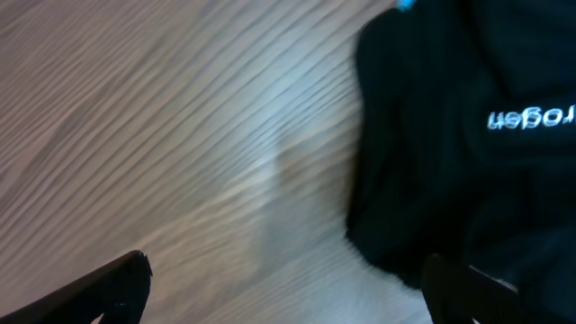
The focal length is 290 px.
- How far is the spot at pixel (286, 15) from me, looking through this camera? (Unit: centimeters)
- 20.2 cm
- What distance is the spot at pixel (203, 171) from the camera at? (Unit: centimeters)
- 23.1 cm
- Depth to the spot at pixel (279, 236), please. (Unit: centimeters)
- 23.0 cm
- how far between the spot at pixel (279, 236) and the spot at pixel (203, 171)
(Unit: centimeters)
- 7.9 cm
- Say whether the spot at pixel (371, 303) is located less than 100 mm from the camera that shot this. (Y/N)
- N
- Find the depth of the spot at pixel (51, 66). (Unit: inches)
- 9.3 in
